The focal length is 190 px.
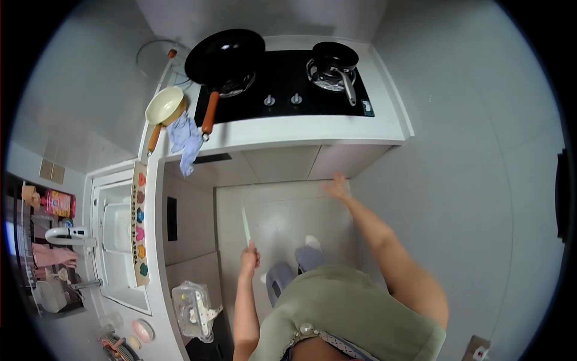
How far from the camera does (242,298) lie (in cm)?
41.4

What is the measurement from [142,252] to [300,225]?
39.16 inches

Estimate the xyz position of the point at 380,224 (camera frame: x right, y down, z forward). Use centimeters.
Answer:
(23.9, 8.1, 43.5)

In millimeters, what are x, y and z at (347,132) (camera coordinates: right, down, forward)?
(216, -222, 627)

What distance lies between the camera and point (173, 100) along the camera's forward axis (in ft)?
2.010

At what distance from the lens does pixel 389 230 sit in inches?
15.98

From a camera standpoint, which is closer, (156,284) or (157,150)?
(156,284)

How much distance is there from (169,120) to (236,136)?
0.294 meters

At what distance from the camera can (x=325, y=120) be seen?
2.055 feet

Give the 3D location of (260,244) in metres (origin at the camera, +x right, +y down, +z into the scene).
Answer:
(-0.190, 0.342, 1.220)

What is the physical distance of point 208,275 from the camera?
3.124 feet

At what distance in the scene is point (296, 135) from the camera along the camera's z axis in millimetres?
623

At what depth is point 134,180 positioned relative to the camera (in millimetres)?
507

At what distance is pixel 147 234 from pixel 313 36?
3.642 ft

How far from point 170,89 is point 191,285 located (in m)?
0.816

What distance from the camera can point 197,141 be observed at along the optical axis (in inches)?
23.24

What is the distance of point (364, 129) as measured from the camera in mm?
629

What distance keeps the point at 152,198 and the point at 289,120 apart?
0.591 metres

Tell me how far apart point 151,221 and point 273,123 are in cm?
57.9
